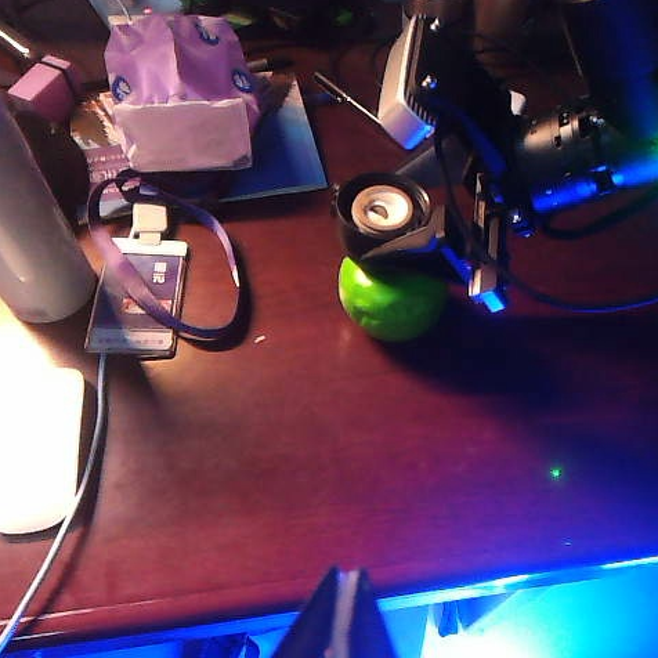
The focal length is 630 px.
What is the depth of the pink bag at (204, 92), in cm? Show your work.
True span ~ 11.8 cm
Edge pixels: (112, 92), (257, 92)
Span in pixels = 257 - 112 = 145 px
Depth = focal length * true span / span in pixels = 630 * 11.8 / 145 = 51.3 cm
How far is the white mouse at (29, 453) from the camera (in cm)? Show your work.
True span ~ 10.8 cm
Edge pixels: (24, 532), (35, 376)
Span in pixels = sqrt((35 - 24)**2 + (532 - 376)**2) = 156 px
Depth = focal length * true span / span in pixels = 630 * 10.8 / 156 = 43.6 cm
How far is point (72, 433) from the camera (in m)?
0.413
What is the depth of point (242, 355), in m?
0.470
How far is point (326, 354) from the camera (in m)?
0.477
